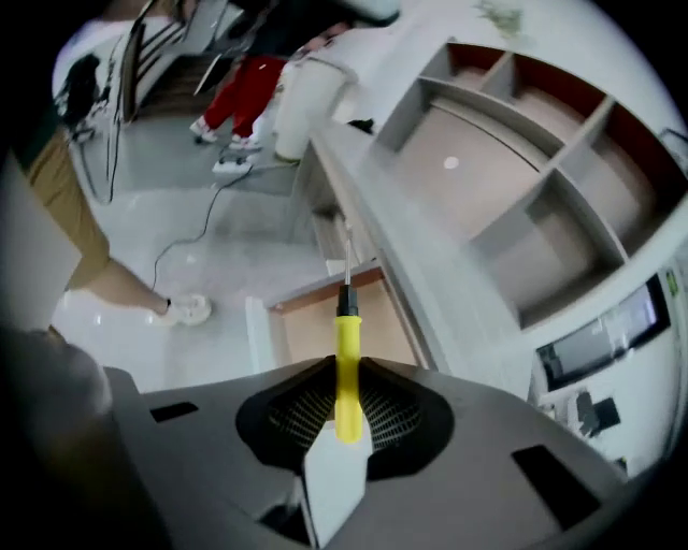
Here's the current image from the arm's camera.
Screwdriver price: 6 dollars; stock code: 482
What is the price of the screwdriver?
6 dollars
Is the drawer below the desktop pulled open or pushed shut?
pulled open
Tell me the distance from the viewpoint to pixel (221, 292). A rough figure will do. Answer in a sentence.
It's 52 cm away.
how about the screwdriver located at (346, 336), is it farther than 20 cm from the camera
Yes or no?
no
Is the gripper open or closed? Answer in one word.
closed
Calculate the distance from pixel (237, 149) to pixel (209, 299). A rough figure will do. Answer in a sentence.
It comes to 76 cm.
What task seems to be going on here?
putting a screwdriver in a drawer
Quick one: depth of pixel (237, 149)? A rough figure will do. Tell me briefly.
Roughly 63 cm.
